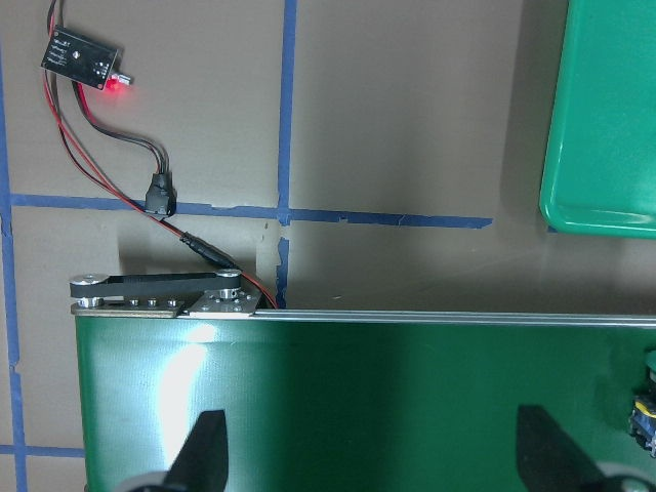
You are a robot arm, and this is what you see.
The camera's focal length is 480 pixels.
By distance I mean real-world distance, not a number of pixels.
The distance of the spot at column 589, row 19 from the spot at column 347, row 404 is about 373 mm.
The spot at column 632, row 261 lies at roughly 436 mm from the camera.
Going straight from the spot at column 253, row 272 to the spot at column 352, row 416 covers 150 mm.
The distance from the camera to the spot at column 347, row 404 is 367 mm.
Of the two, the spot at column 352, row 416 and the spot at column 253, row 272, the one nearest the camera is the spot at column 352, row 416.
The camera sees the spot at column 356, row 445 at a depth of 373 mm.
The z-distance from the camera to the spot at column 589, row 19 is 395 mm.
